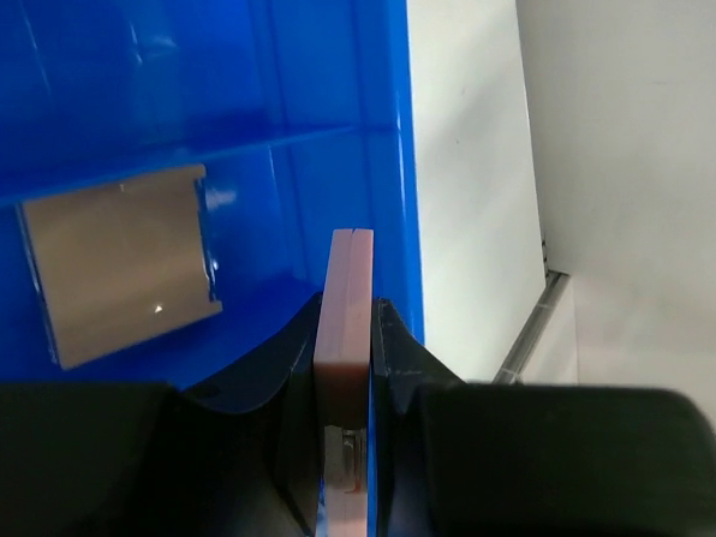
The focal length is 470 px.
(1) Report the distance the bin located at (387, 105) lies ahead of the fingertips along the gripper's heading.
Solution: Around 78 mm.
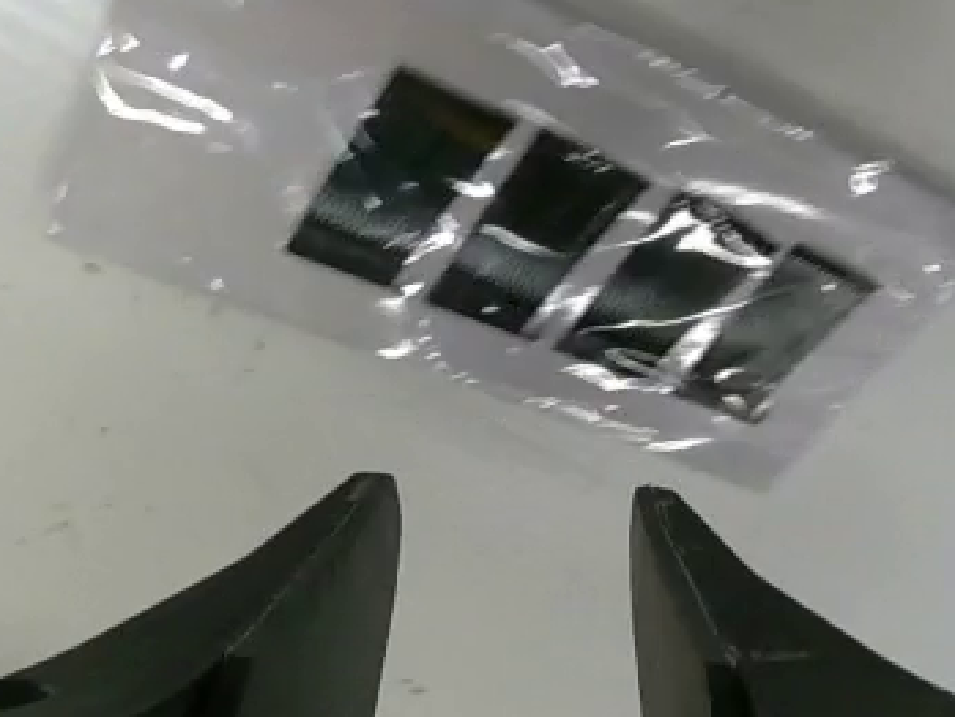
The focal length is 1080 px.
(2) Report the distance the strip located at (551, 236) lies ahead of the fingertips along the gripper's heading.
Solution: Around 74 mm.
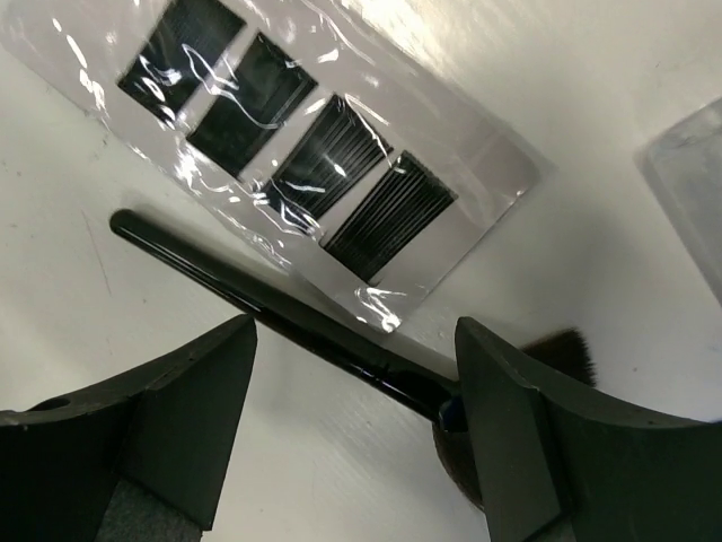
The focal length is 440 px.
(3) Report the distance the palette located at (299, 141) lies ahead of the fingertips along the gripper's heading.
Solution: Around 43 mm.
